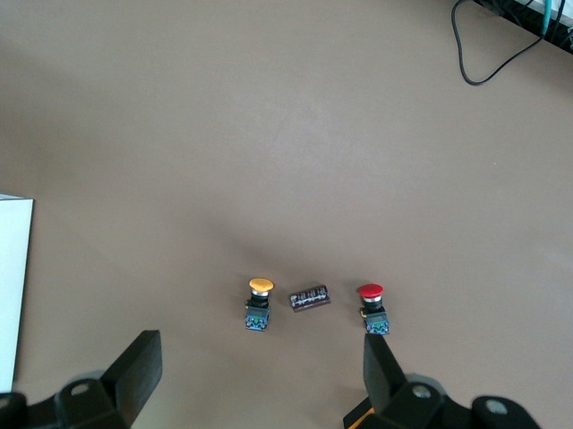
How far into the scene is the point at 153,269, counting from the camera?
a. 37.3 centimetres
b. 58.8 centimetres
b.

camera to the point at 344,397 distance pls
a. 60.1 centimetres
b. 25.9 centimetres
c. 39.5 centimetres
a.

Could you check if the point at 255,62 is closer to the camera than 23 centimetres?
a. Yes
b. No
b.

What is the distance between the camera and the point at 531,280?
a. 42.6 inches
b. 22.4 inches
b.

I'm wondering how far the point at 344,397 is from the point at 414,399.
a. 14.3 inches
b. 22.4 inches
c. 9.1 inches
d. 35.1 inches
b.

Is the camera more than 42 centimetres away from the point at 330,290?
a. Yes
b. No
a.

